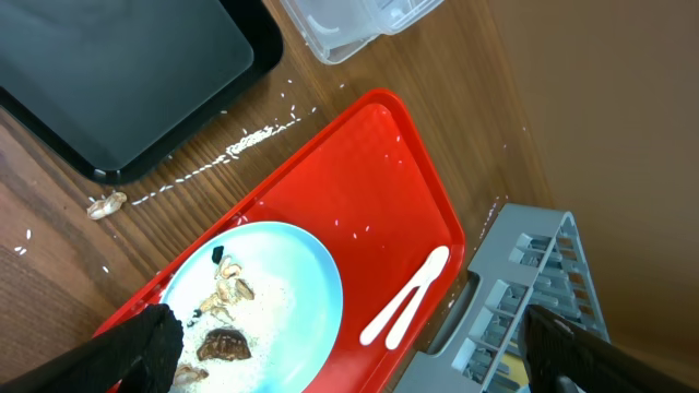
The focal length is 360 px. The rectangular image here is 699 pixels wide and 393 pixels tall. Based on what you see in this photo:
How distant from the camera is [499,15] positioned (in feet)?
1.868

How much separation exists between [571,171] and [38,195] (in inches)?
30.67

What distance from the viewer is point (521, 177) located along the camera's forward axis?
0.662 metres

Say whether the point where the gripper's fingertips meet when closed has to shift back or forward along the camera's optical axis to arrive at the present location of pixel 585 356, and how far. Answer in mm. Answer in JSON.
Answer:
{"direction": "back", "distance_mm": 27}

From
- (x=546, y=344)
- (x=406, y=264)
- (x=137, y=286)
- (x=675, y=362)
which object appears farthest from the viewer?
(x=675, y=362)

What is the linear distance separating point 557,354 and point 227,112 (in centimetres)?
30.3

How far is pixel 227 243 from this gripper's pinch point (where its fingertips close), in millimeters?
242

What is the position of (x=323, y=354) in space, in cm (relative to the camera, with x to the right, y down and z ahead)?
(-2.7, 16.1, 36.3)

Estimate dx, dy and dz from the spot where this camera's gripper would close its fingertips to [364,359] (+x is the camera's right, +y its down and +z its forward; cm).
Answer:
(1.9, 16.5, 33.7)

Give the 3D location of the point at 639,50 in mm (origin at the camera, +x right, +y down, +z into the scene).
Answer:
(402, -203, 486)

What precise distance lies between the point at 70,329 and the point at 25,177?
0.111 m

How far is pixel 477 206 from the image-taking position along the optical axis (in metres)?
0.575

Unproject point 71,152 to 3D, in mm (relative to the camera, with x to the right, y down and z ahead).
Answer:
(-196, -32, 247)

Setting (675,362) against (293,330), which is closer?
(293,330)

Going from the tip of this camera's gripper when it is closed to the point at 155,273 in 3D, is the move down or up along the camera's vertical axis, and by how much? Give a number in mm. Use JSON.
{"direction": "down", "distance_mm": 28}

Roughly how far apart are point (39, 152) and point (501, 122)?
607mm

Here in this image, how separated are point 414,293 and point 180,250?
304 millimetres

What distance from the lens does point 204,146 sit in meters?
0.304

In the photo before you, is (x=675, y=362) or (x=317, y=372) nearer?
(x=317, y=372)

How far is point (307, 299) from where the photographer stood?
1.196ft

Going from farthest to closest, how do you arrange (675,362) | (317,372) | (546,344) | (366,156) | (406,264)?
(675,362), (406,264), (366,156), (317,372), (546,344)

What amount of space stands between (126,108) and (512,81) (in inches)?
23.49

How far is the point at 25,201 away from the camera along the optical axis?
234 millimetres

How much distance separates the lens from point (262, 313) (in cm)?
33.2

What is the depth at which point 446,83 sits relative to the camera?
507 mm

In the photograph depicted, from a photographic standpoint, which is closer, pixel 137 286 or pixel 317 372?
pixel 137 286

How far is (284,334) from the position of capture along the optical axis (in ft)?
1.152
